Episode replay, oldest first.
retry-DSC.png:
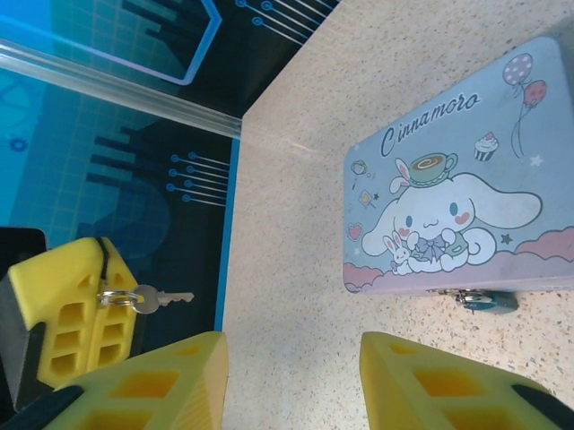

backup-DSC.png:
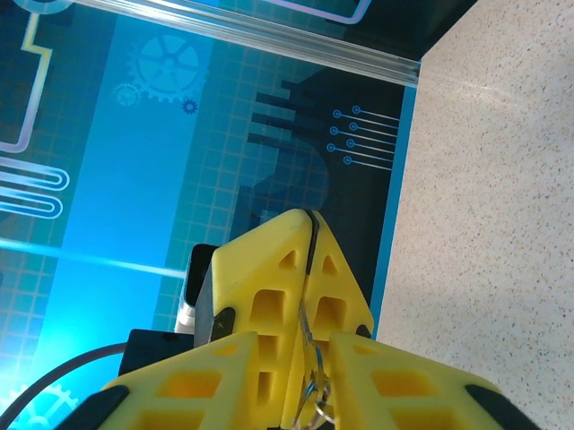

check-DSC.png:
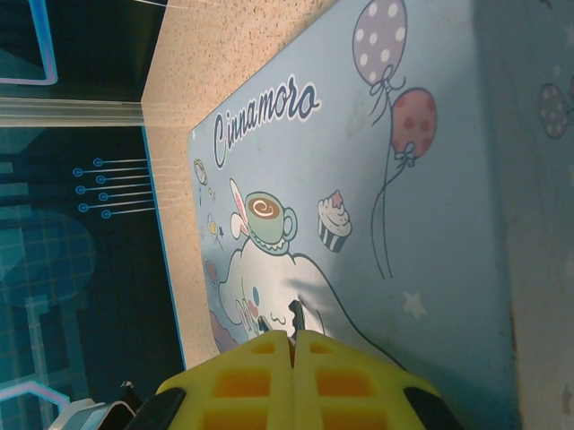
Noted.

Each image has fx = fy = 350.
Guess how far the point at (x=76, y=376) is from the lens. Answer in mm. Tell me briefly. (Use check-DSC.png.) Its depth is about 647 mm.
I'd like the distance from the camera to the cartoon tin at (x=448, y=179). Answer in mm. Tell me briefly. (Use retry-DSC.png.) The camera is 217 mm from the cartoon tin at (x=448, y=179).
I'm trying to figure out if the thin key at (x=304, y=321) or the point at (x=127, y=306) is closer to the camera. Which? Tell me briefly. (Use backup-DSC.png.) Should be the thin key at (x=304, y=321).
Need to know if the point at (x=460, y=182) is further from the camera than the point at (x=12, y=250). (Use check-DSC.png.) no
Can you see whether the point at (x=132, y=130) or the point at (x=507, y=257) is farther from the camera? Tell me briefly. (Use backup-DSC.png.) the point at (x=132, y=130)
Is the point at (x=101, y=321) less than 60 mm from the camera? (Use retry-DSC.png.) no
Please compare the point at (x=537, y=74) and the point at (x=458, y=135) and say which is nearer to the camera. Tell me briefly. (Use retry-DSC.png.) The point at (x=537, y=74), by the look of it.
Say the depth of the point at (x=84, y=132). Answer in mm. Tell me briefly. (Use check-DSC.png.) The camera is 720 mm from the point at (x=84, y=132).
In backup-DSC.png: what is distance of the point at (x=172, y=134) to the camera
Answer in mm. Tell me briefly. The camera is 688 mm from the point at (x=172, y=134).
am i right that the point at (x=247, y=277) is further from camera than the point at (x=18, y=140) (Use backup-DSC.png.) no
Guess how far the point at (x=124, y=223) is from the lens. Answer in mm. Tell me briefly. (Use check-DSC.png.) 730 mm, roughly.
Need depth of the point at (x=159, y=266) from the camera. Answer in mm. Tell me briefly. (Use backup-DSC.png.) It's 668 mm away.
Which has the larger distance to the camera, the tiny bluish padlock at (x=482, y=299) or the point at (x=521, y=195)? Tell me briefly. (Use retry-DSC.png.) Farther: the tiny bluish padlock at (x=482, y=299)
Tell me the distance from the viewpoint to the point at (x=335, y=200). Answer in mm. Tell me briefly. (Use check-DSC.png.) Maybe 100 mm.
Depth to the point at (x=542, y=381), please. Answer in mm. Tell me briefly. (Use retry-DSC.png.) Depth: 218 mm.
